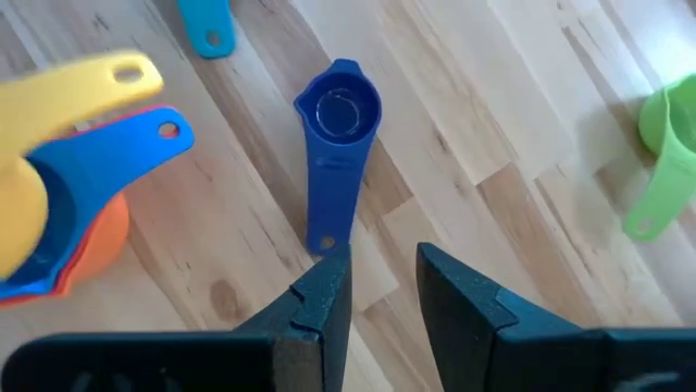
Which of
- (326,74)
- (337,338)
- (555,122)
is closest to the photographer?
(337,338)

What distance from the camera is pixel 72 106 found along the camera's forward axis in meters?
0.131

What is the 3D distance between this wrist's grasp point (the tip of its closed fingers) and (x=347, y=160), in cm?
13.7

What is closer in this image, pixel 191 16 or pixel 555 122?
pixel 191 16

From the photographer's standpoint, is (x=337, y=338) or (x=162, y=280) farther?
(x=162, y=280)

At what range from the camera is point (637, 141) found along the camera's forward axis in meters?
0.289

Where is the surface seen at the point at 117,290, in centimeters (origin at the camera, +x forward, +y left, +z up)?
(23.5, 15.9, -6.3)

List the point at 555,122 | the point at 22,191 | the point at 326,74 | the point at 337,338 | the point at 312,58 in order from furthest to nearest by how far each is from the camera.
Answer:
the point at 555,122
the point at 312,58
the point at 326,74
the point at 22,191
the point at 337,338

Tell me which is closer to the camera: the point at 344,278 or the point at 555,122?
the point at 344,278

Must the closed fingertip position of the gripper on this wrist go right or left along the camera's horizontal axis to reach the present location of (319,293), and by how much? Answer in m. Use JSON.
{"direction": "left", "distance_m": 0.018}

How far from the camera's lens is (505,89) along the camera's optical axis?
0.910ft

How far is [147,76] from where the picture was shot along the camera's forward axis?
0.487 feet

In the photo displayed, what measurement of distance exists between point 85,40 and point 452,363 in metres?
0.303

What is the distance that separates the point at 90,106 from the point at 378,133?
0.177 meters

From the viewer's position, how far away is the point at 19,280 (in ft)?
0.573

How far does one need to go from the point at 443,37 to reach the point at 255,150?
16.9cm

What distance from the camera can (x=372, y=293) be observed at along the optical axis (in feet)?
0.843

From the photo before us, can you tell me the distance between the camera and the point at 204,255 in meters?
0.243

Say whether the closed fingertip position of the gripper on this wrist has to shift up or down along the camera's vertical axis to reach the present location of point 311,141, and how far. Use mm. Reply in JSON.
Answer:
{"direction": "up", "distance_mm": 56}

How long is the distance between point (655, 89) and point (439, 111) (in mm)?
190

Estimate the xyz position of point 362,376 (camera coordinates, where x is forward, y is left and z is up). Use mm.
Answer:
(253, -6, -130)

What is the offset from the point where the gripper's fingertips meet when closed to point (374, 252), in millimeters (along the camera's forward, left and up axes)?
(150, -4, -22)

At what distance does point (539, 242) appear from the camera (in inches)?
10.80

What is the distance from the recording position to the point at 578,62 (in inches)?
11.27

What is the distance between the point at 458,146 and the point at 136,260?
244 millimetres

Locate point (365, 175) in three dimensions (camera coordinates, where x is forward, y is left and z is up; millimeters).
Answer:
(261, -8, 15)
